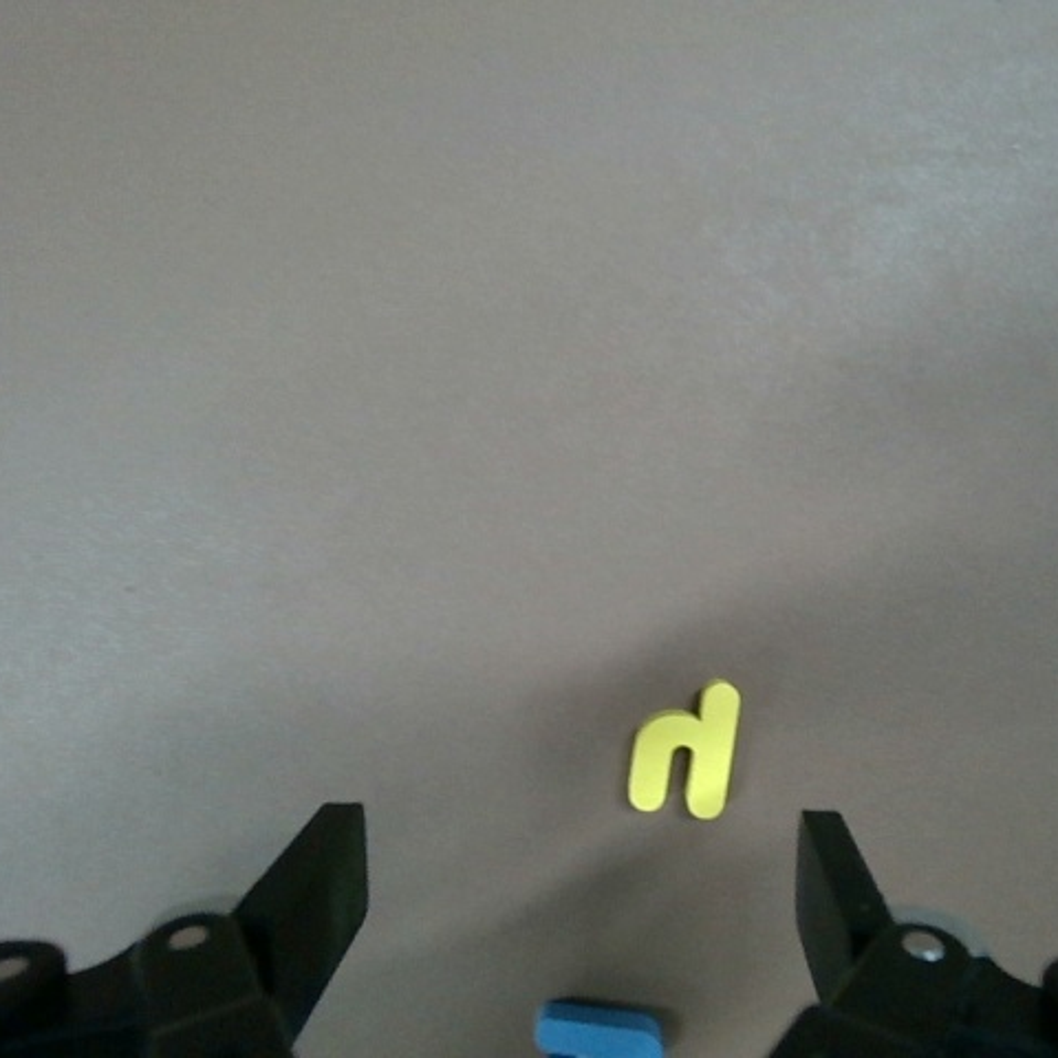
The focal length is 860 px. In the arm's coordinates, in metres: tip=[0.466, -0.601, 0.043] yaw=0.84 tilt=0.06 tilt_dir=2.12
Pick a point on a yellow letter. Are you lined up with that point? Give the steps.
Yellow letter: pixel (713, 752)
Where the gripper would land: (590, 781)
Offset right in the picture: about 0.030 m
Offset up in the picture: about 0.008 m
Picture right, in the arm's axes = (cos(yaw), sin(yaw)) = (cos(0.84), sin(0.84)) = (0.667, 0.745)
Picture up, in the arm's axes = (-sin(yaw), cos(yaw)) = (-0.745, 0.667)
Move = offset right * picture right + offset up * picture up = 0.030 * (0.667, 0.745) + 0.008 * (-0.745, 0.667) = (0.014, 0.028) m
Target = tip + move = (0.466, -0.601) + (0.014, 0.028) = (0.480, -0.573) m
Distance to move = sqrt(0.014^2 + 0.028^2) = 0.031 m
Lined up (within 0.02 m)? 0.031 >= 0.02, so no
